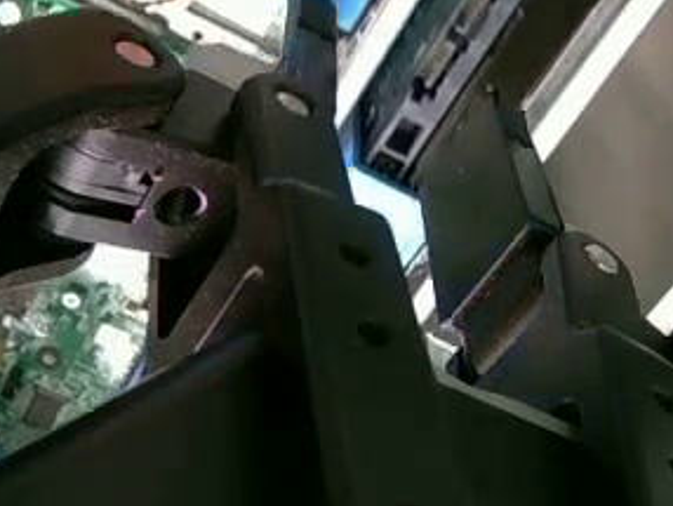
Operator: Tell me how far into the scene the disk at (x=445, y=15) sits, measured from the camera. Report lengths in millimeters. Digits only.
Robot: 177
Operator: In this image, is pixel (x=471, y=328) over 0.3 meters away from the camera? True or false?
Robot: false
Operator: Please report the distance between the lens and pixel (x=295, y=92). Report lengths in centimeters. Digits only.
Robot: 11.9
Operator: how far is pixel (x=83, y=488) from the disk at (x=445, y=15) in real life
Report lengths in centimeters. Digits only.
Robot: 13.2
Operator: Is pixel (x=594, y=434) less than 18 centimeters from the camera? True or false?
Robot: true
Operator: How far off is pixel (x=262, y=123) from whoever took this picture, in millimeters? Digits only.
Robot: 111
